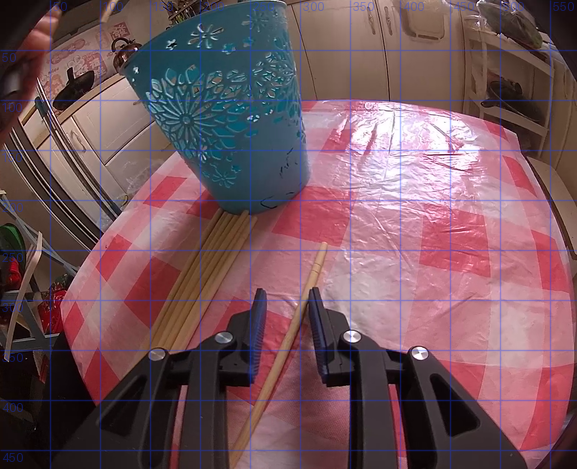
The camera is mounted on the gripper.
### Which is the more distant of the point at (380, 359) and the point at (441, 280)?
The point at (441, 280) is more distant.

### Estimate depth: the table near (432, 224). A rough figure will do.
That's 14 cm.

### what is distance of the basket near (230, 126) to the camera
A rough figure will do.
It's 12 cm away.

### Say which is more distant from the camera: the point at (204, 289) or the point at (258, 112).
The point at (204, 289), I'd say.

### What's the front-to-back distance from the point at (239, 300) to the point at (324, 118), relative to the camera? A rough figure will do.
by 13 cm

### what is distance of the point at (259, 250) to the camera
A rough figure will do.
It's roughly 17 cm from the lens.

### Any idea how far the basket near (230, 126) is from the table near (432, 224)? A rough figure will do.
Best guess: 15 cm.

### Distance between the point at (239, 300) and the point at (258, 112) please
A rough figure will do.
Close to 12 cm.

